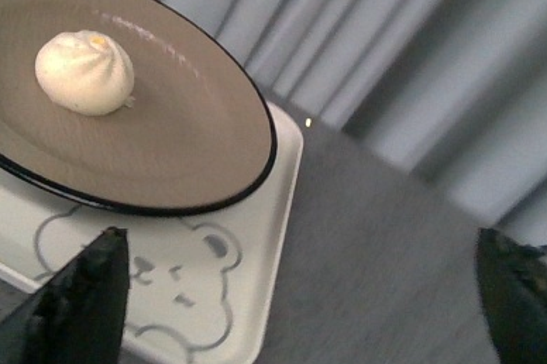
[request] How far forward is the plate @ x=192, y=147, measured from the fingertips along where the gripper points (cm)? Round it.
[reply] It's 23 centimeters.
[request] Quick one: lateral offset from the jaws to the plate (cm)? Round it.
[reply] Approximately 4 centimeters to the left.
[request] To get my fingers lined up with the cream-white pleated bun, which way and how far do I move sideways (cm)? Round it.
[reply] I'd say 10 centimeters to the left.
[request] What's the approach distance from the fingertips to the cream-white pleated bun (cm)? Round it.
[reply] I'd say 22 centimeters.
